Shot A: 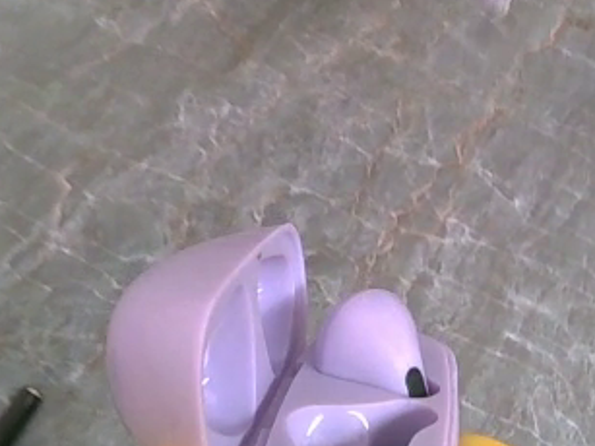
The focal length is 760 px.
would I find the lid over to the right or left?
Left
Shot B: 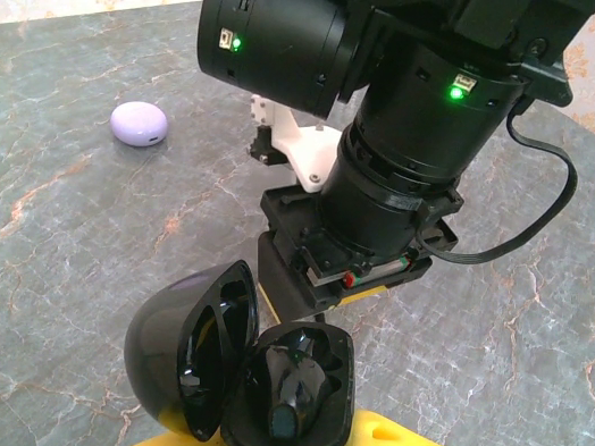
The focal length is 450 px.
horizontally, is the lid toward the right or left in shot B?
Left
